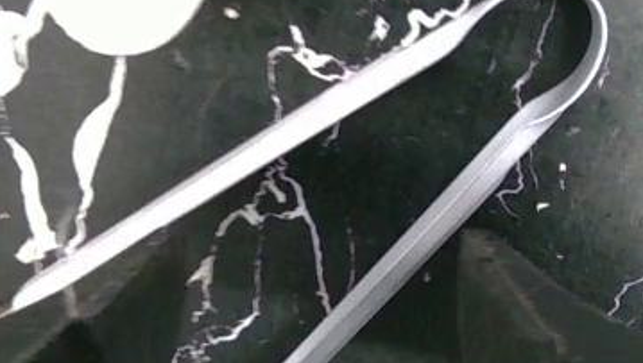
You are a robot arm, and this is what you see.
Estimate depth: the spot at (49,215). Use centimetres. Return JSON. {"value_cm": 19.2}
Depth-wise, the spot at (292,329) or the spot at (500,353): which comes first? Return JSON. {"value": "spot at (500,353)"}
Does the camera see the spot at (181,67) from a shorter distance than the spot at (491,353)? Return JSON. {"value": false}
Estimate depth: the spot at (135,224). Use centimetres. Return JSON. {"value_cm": 18.5}
